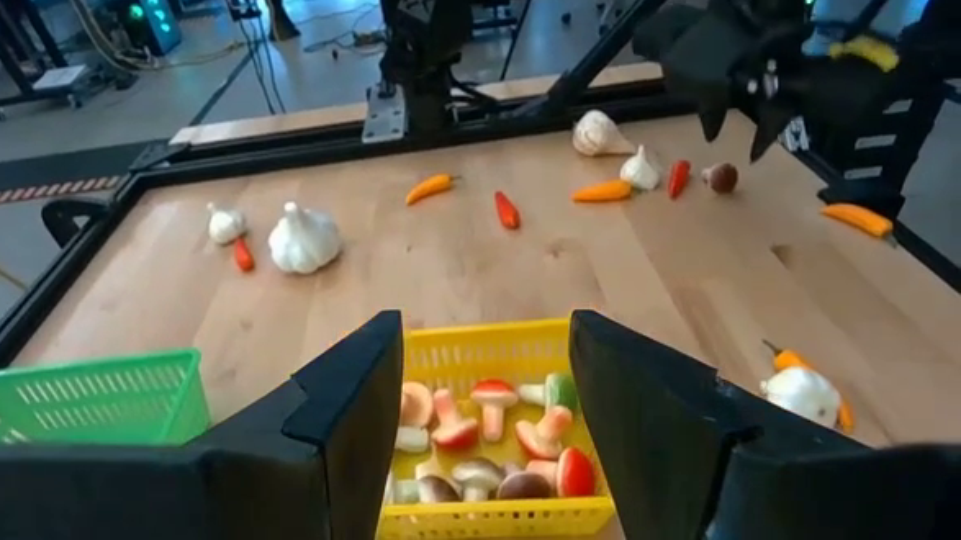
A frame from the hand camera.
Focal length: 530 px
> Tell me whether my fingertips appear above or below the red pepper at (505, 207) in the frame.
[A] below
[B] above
[A]
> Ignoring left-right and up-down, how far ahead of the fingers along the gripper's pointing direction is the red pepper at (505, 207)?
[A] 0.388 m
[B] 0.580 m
[A]
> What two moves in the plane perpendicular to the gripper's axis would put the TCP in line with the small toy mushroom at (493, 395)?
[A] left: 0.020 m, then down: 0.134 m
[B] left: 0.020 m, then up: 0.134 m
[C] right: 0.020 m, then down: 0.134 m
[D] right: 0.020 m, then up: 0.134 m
[C]
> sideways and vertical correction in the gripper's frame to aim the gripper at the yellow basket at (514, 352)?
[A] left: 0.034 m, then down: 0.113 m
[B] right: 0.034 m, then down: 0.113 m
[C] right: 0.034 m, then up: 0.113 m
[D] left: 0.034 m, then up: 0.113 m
[B]
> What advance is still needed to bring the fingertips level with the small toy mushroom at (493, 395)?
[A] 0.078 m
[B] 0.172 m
[B]
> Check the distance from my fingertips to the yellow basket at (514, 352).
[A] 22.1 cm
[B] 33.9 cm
[A]
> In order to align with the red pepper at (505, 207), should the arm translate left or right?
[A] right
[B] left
[A]
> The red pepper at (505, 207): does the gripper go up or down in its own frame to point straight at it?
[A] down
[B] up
[A]
